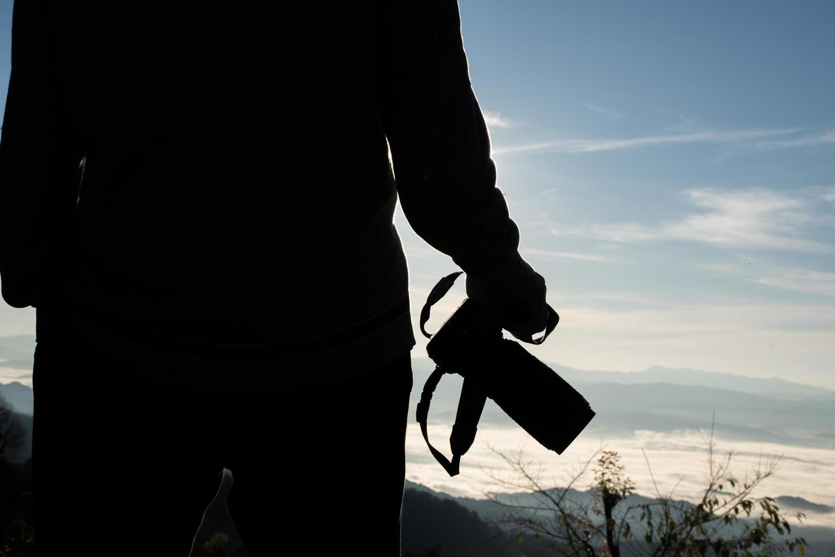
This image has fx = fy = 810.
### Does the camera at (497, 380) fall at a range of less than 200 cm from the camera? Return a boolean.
true

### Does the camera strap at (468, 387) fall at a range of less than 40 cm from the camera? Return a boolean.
false

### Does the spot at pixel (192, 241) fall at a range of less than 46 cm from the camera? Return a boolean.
false

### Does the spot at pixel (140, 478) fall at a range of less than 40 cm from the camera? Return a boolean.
false

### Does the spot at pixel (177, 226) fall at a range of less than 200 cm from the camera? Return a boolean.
true

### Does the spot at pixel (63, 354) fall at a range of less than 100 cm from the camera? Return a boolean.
true

